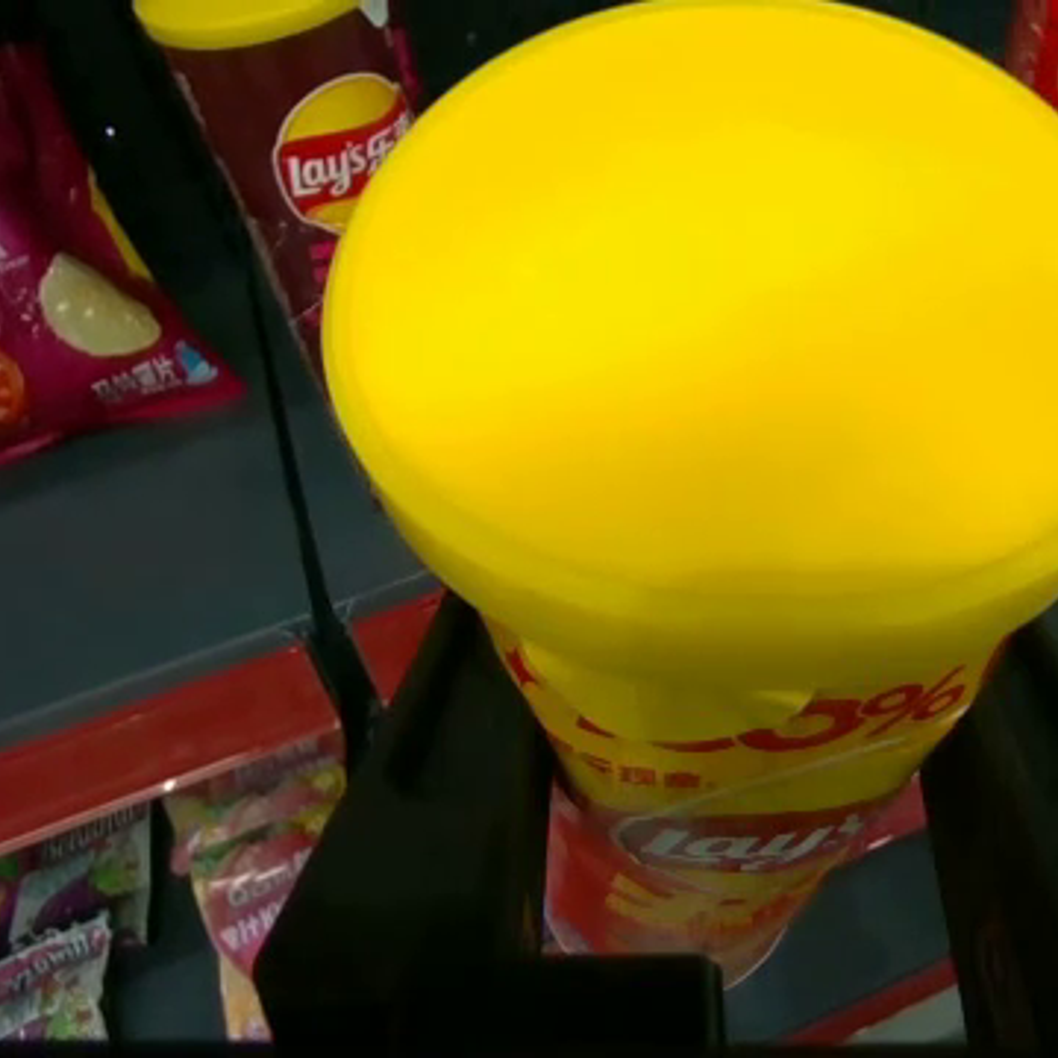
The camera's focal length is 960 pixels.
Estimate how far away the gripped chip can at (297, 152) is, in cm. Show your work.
True size ≈ 5.8 cm
Edges: (234, 184), (408, 97)
Size in the image = √((408 - 234)² + (184 - 97)²) = 195 px
Depth = focal length · true size / size in the image = 960 · 5.8 / 195 = 28.6 cm
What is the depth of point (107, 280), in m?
0.444
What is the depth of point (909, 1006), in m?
1.037
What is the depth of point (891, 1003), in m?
1.029
